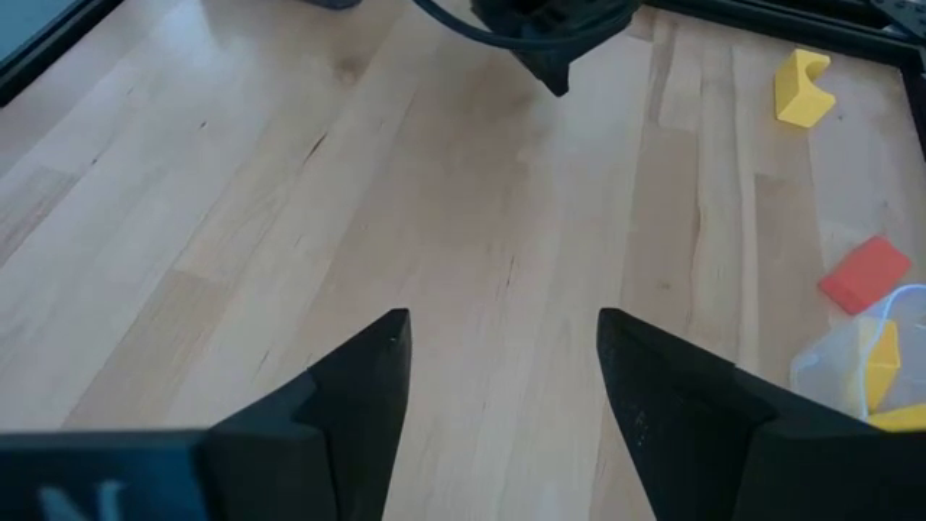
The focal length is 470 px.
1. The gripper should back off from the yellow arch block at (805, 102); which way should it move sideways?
left
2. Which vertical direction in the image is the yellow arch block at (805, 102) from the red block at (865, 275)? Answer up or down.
up
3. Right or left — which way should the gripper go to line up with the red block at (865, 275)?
right
